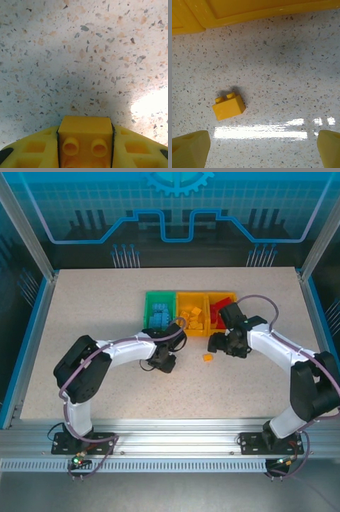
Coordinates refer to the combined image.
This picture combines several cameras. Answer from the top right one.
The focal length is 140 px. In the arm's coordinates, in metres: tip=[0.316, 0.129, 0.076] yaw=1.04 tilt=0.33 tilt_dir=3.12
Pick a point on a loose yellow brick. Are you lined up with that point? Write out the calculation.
Loose yellow brick: at (228, 106)
Going straight down, the gripper lands at: (272, 106)
Gap right in the picture: about -0.047 m
Gap up in the picture: about 0.003 m
Picture right, in the arm's axes = (cos(yaw), sin(yaw)) = (cos(1.04), sin(1.04)) = (0.506, 0.862)
Picture up, in the arm's axes = (-sin(yaw), cos(yaw)) = (-0.862, 0.506)
Move = gap right * picture right + gap up * picture up = -0.047 * (0.506, 0.862) + 0.003 * (-0.862, 0.506) = (-0.026, -0.039) m
Goal = tip + move = (0.316, 0.129) + (-0.026, -0.039) = (0.290, 0.090) m
Length of the move = sqrt((-0.026)^2 + (-0.039)^2) = 0.047 m
Lined up (within 0.02 m)? 0.047 >= 0.02, so no
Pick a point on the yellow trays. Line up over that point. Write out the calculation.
Yellow trays: at (271, 11)
Going straight down, the gripper lands at: (272, 106)
Gap right in the picture: about 0.003 m
Gap up in the picture: about 0.088 m
Picture right, in the arm's axes = (cos(yaw), sin(yaw)) = (cos(1.04), sin(1.04)) = (0.506, 0.862)
Picture up, in the arm's axes = (-sin(yaw), cos(yaw)) = (-0.862, 0.506)
Move = gap right * picture right + gap up * picture up = 0.003 * (0.506, 0.862) + 0.088 * (-0.862, 0.506) = (-0.074, 0.047) m
Goal = tip + move = (0.316, 0.129) + (-0.074, 0.047) = (0.242, 0.176) m
Length of the move = sqrt((-0.074)^2 + 0.047^2) = 0.088 m
Lined up already (within 0.02 m)? 0.088 >= 0.02, so no
